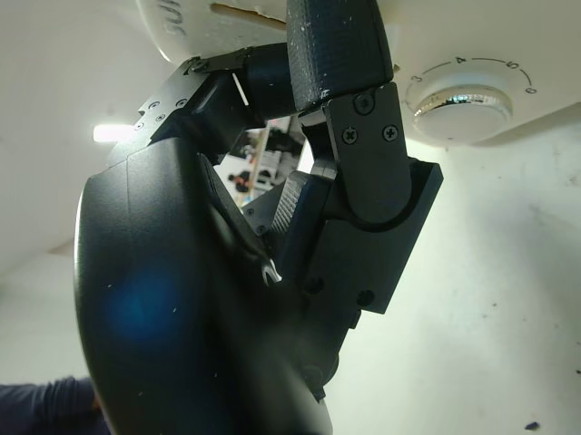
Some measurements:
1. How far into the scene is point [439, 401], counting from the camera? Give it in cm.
13.5 centimetres
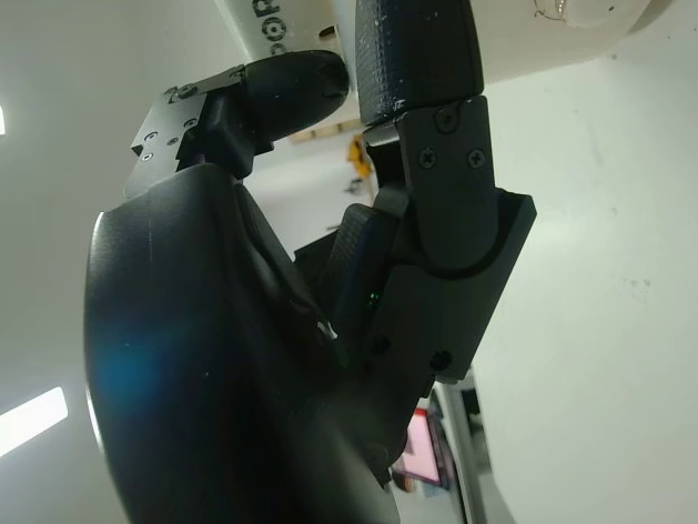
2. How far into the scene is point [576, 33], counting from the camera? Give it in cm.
12.7 centimetres
